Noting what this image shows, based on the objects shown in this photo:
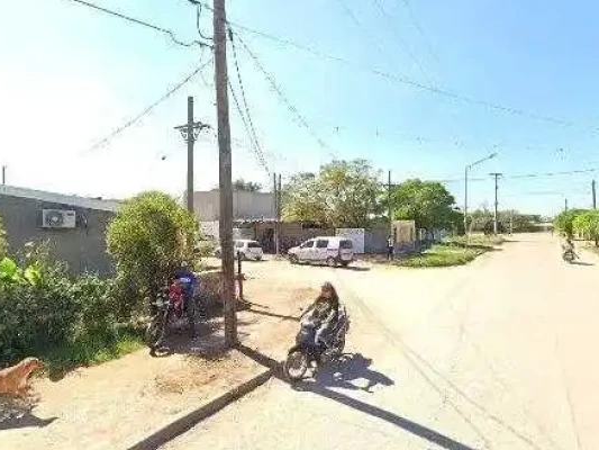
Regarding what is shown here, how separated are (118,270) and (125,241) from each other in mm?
621

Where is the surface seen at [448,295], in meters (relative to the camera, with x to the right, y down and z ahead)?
(5.02, 2.36, 19.03)

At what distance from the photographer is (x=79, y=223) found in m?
16.9

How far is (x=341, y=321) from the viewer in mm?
9960

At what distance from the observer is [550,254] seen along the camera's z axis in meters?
43.3

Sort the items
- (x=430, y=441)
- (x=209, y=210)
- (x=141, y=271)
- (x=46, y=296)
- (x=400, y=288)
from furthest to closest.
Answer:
(x=209, y=210) > (x=400, y=288) > (x=141, y=271) > (x=46, y=296) > (x=430, y=441)

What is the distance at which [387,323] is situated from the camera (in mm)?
13721

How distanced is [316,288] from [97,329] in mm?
10701

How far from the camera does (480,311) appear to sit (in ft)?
50.6

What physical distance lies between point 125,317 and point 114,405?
4634 millimetres

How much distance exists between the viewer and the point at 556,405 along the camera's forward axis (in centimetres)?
720

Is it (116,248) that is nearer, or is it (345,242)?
(116,248)

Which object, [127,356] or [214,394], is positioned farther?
[127,356]

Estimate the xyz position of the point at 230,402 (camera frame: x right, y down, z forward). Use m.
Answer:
(-0.92, 2.38, 7.78)

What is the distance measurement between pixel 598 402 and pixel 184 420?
5255mm

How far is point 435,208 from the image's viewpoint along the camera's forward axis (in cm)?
5687

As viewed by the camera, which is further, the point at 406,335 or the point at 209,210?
the point at 209,210

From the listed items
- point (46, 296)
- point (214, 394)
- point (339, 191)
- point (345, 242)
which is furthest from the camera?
point (339, 191)

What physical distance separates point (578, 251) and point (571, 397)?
148ft

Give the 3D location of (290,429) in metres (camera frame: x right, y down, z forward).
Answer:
(-0.10, 2.35, 6.64)

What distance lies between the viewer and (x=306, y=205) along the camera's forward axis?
148ft

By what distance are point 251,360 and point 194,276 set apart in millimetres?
3269

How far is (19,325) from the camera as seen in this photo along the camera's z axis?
9225mm
